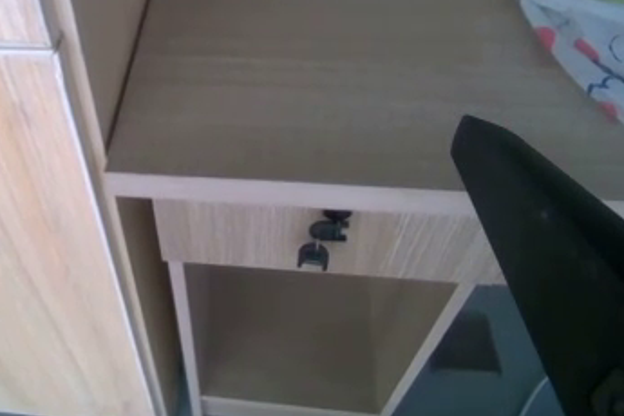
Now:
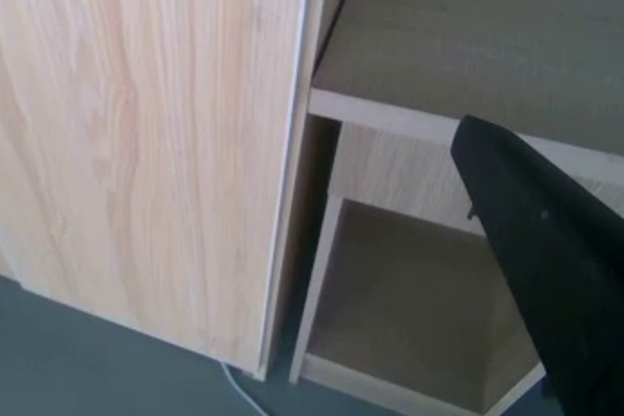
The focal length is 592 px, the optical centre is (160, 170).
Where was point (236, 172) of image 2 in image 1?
[62, 260]
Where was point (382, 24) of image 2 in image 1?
[173, 81]
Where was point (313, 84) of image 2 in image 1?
[107, 167]
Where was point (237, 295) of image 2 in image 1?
[110, 369]
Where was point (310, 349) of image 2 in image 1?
[204, 392]
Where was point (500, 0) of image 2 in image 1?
[286, 33]
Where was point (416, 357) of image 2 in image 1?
[307, 373]
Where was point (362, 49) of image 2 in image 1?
[155, 114]
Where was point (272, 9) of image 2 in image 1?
[35, 103]
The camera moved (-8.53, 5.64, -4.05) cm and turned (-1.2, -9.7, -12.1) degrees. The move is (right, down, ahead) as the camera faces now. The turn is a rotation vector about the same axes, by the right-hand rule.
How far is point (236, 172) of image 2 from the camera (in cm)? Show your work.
In image 1: (62, 260)
Lens distortion: small
Without the rotation = (62, 260) rotated by (1.2, 9.7, 12.1) degrees = (147, 234)
Parallax in x = 147 - 236 = -89 px
Pixels from centre = 147 - 160 = -13 px
Depth = (focal length * move right - pixels from centre * move ahead) / parallax = (592 * (-8.53) - (-13) * (-4.05)) / (-89) = (-5049.76 - 52.65) / (-89) = -5102.41 / (-89) = 57.3 cm
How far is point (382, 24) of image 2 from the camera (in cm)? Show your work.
In image 1: (173, 81)
Lens distortion: small
Without the rotation = (173, 81) rotated by (1.2, 9.7, 12.1) degrees = (294, 82)
Parallax in x = 294 - 382 = -88 px
Pixels from centre = 294 - 160 = 134 px
Depth = (focal length * move right - pixels from centre * move ahead) / parallax = (592 * (-8.53) - 134 * (-4.05)) / (-88) = (-5049.76 - (-542.7)) / (-88) = -4507.06 / (-88) = 51.2 cm
